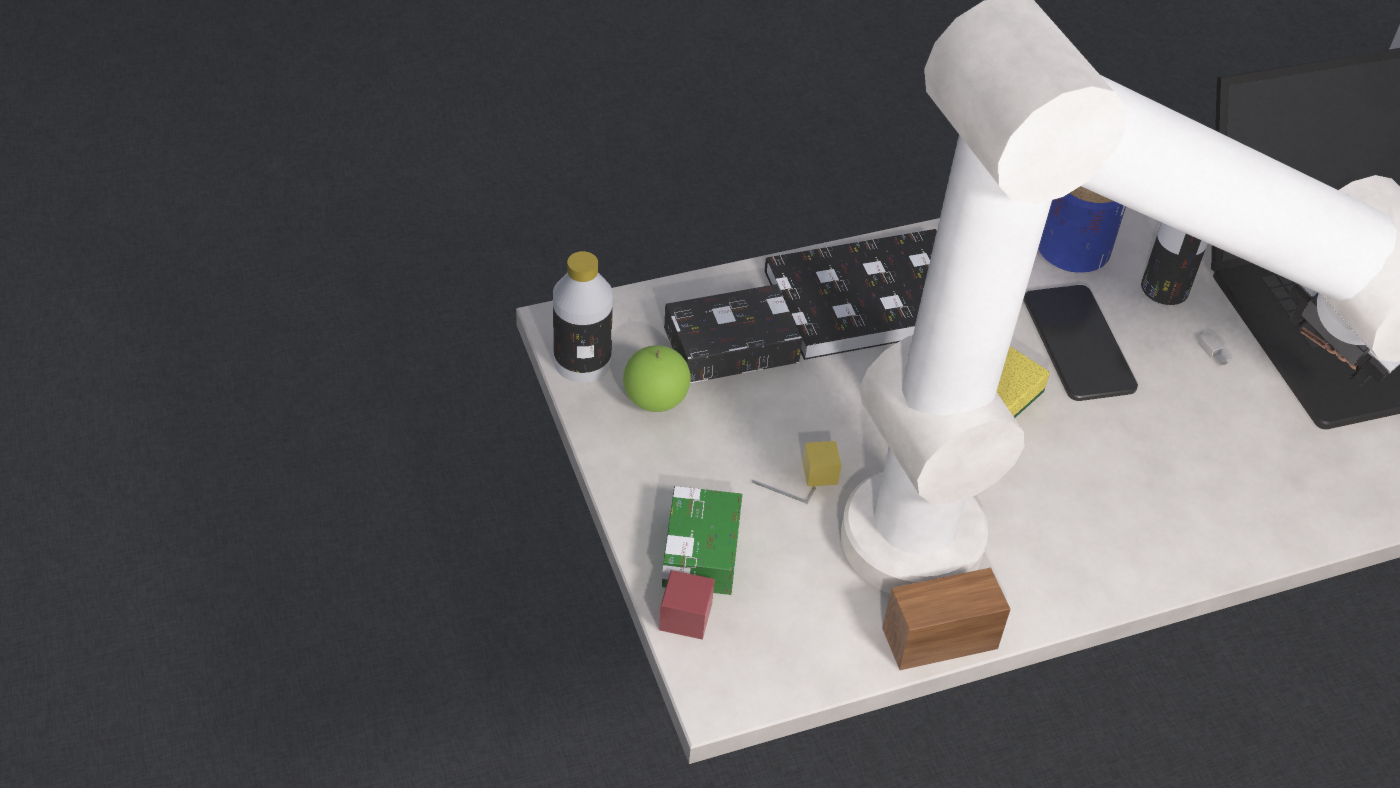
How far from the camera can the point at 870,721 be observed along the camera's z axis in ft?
8.354

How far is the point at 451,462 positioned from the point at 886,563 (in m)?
1.344

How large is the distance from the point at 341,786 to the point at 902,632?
1163mm

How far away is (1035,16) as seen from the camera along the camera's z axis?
1.267 metres

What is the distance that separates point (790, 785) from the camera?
2.470 metres

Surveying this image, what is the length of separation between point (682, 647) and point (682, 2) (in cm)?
236.5

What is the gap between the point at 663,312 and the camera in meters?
1.870

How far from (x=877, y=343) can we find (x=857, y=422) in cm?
11.3

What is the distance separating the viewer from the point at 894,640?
1581 mm

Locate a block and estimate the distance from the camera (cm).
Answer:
(945, 618), 154.4 cm

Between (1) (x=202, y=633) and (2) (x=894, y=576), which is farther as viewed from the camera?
(1) (x=202, y=633)

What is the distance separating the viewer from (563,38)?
3595 millimetres

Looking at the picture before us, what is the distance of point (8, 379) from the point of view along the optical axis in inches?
114.22

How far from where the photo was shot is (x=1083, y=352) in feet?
6.070

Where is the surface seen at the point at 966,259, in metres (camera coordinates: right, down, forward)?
(0.207, -0.105, 1.353)

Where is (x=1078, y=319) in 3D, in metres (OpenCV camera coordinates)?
(0.410, -0.081, 1.883)

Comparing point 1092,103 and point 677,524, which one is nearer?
point 1092,103

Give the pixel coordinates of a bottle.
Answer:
(582,321)

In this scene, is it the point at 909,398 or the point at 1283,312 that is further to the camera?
the point at 1283,312
